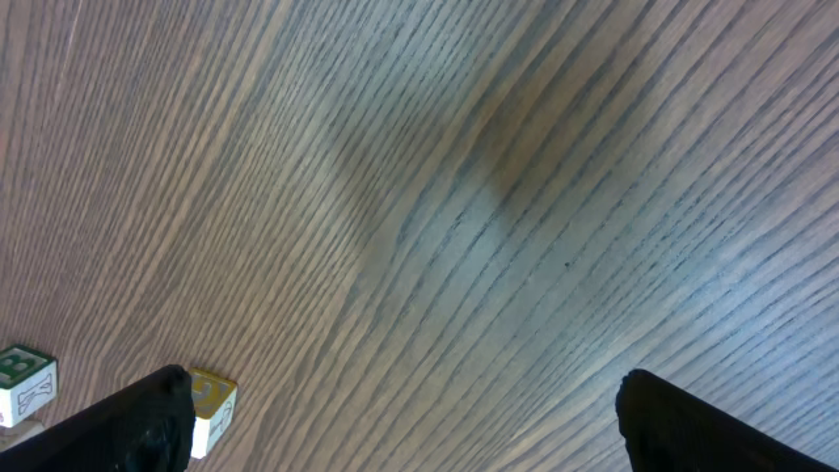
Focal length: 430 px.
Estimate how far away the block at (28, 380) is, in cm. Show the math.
Actual span ≈ 3.9 cm
Endpoints: (28, 349), (28, 414)
Span in pixels = 414 - 349 = 65 px
Depth = focal length × actual span / span in pixels = 430 × 3.9 / 65 = 25.8 cm
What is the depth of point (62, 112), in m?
0.207
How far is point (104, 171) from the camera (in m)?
0.215
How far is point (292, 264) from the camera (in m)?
0.216
